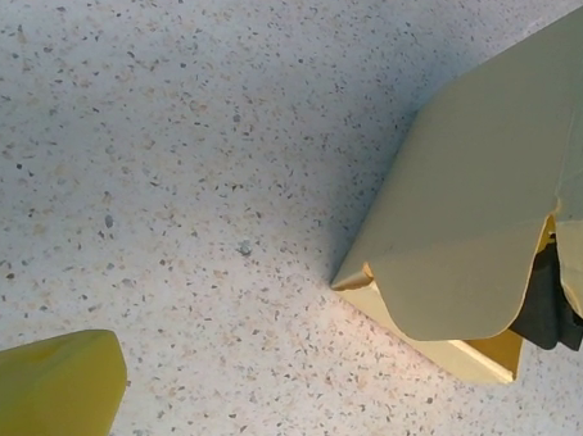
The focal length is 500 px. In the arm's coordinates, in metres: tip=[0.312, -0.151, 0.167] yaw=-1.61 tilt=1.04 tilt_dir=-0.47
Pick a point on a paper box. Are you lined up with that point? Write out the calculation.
Paper box: pixel (515, 189)
Going straight down, the gripper lands at: (155, 379)
Gap right in the image ~ 0.089 m
Gap up in the image ~ 0.068 m
Image right, in the arm's axes = (cos(yaw), sin(yaw)) = (cos(-1.61), sin(-1.61)) = (-0.039, -0.999)
Image up, in the arm's axes = (-sin(yaw), cos(yaw)) = (0.999, -0.039)
Move = gap right * image right + gap up * image up = 0.089 * (-0.039, -0.999) + 0.068 * (0.999, -0.039) = (0.064, -0.092) m
Goal = tip + move = (0.312, -0.151) + (0.064, -0.092) = (0.376, -0.243) m
Distance to move = sqrt(0.064**2 + (-0.092)**2) = 0.112 m
Lined up (within 0.02 m)? 0.112 >= 0.02, so no
